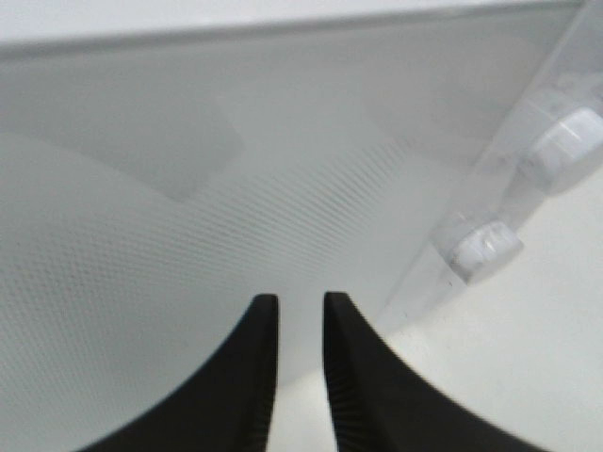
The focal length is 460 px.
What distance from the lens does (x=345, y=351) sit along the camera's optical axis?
0.088 metres

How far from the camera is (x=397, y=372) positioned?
0.265ft

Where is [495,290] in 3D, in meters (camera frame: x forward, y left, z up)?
(0.396, -0.165, -0.072)

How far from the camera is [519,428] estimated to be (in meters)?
0.319

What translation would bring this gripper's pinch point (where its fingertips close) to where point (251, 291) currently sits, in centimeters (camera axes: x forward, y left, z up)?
(5.0, 1.8, 0.0)

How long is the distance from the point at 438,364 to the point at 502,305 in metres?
0.086

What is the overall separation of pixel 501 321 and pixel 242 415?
0.357 m

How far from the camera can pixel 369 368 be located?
8.2 cm

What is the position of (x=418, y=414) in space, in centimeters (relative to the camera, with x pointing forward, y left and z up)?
(6.8, -1.7, -3.0)

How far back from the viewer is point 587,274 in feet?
1.392

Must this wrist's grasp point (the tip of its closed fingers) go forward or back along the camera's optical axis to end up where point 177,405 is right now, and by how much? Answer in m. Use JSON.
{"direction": "back", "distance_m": 0.050}

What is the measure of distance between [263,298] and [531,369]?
0.315 meters

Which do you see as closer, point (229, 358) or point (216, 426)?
point (216, 426)

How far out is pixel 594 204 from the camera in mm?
496

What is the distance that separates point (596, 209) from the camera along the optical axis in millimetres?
491

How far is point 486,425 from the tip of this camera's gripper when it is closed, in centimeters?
6.1

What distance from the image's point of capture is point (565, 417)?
12.93 inches

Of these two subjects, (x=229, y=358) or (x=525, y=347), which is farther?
(x=525, y=347)

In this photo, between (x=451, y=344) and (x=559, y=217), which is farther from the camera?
(x=559, y=217)

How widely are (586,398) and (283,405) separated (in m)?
0.224

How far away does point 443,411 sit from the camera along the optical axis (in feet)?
0.224

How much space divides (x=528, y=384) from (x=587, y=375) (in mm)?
52

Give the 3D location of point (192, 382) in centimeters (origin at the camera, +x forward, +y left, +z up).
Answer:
(7.8, 1.8, -3.0)

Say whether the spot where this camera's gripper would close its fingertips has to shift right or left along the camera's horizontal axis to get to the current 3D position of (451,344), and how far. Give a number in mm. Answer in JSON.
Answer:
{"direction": "right", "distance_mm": 116}

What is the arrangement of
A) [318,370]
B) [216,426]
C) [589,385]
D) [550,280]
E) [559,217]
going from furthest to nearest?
[559,217] → [550,280] → [589,385] → [318,370] → [216,426]

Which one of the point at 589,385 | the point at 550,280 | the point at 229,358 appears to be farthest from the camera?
the point at 550,280
